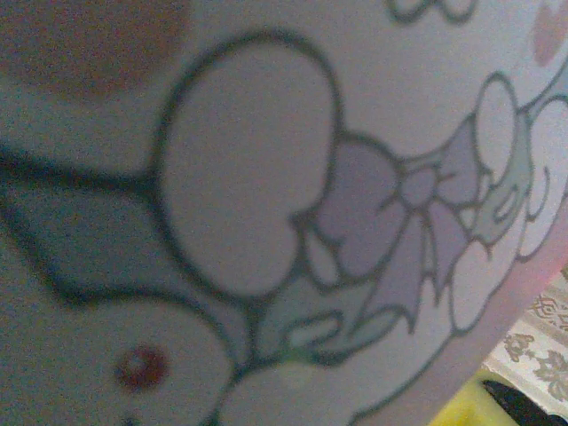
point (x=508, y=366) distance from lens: 51.3 centimeters
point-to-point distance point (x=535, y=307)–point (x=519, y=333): 4.5 centimeters
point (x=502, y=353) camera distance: 51.9 centimeters
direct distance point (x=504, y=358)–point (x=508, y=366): 1.1 centimeters
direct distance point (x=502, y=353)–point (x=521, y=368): 2.8 centimeters
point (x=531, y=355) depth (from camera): 49.6 centimeters
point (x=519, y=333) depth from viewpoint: 50.7 centimeters
